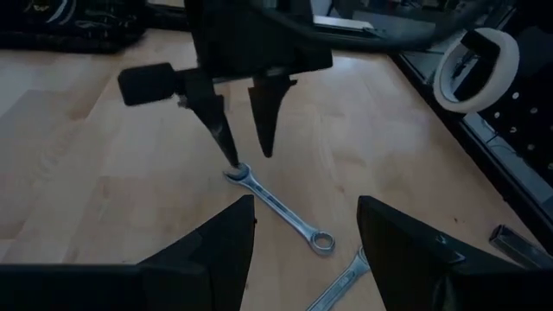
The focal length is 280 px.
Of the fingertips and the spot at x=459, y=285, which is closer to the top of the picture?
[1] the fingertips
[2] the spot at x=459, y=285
1
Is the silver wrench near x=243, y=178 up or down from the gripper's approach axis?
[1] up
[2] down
2
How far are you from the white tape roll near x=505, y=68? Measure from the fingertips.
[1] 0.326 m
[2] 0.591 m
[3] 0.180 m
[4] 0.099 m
1
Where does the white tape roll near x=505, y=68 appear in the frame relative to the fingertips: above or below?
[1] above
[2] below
1
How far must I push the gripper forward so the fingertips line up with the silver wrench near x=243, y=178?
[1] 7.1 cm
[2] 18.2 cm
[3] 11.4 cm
2
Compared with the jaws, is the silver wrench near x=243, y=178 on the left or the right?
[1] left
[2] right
1
